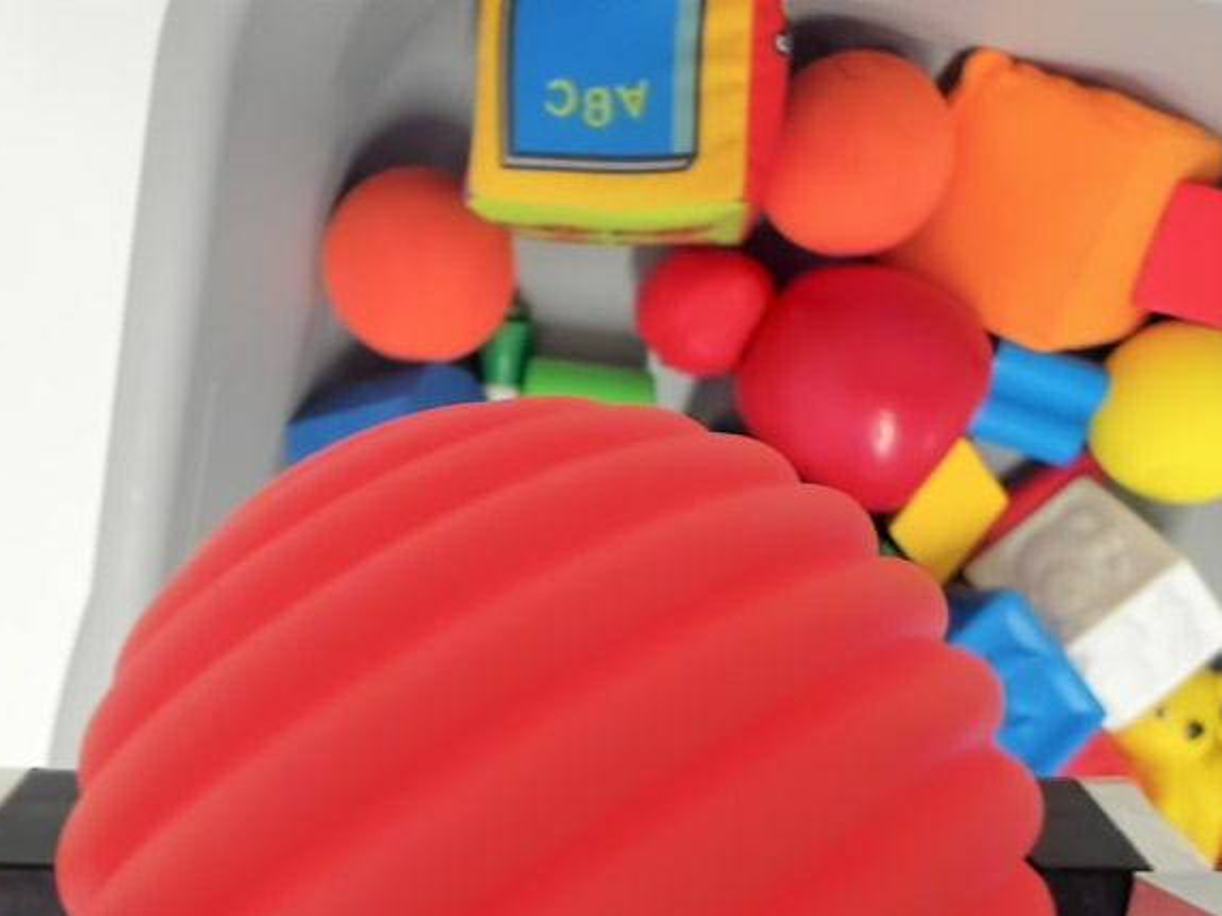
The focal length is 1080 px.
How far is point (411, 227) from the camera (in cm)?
32.6
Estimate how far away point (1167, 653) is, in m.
0.374
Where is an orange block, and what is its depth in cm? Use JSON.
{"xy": [1043, 225], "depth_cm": 33.6}
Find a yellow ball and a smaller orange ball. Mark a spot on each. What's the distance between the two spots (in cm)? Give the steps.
Yellow ball: at (1184, 418), depth ≈ 35.3 cm
Smaller orange ball: at (420, 277), depth ≈ 32.7 cm
Offset in the image plane ≈ 24.6 cm
Depth offset = 35.3 - 32.7 = 2.6 cm
Distance = √(offset in the image plane² + depth offset²) = √(24.6² + 2.6²) = 24.7 cm
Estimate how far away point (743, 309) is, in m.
0.344
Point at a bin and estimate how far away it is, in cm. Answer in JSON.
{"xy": [285, 97], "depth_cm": 29.2}
